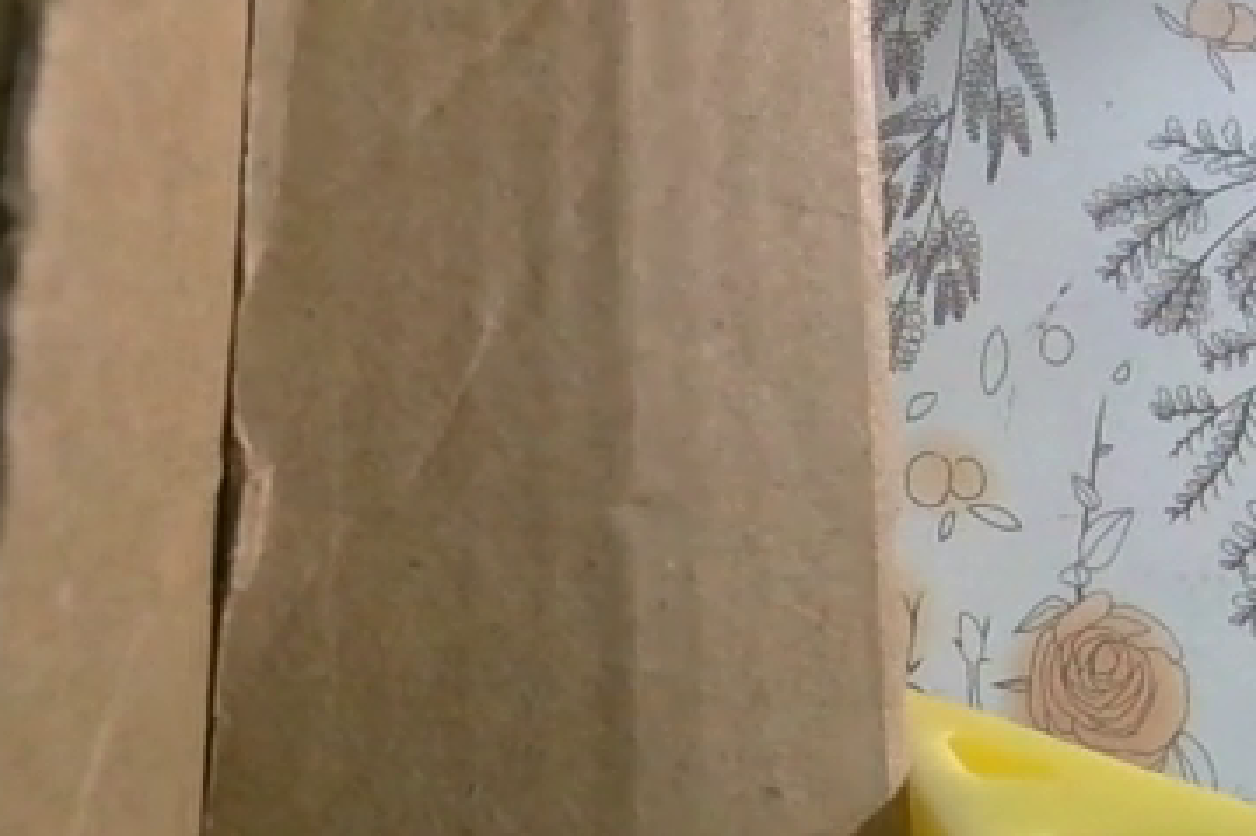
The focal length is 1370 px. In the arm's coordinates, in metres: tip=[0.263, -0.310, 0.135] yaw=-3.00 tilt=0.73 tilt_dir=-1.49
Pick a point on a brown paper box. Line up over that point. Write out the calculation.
Brown paper box: pixel (435, 358)
Going straight down, the gripper lands at: (538, 770)
Offset right in the image ~ -0.006 m
Offset up in the image ~ 0.023 m
Image right, in the arm's axes = (cos(yaw), sin(yaw)) = (cos(-3.00), sin(-3.00)) = (-0.990, -0.141)
Image up, in the arm's axes = (-sin(yaw), cos(yaw)) = (0.141, -0.990)
Move = offset right * image right + offset up * image up = -0.006 * (-0.990, -0.141) + 0.023 * (0.141, -0.990) = (0.009, -0.022) m
Target = tip + move = (0.263, -0.310) + (0.009, -0.022) = (0.272, -0.332) m
Distance to move = sqrt(0.009**2 + (-0.022)**2) = 0.024 m
Lined up already (within 0.02 m)? 0.024 >= 0.02, so no
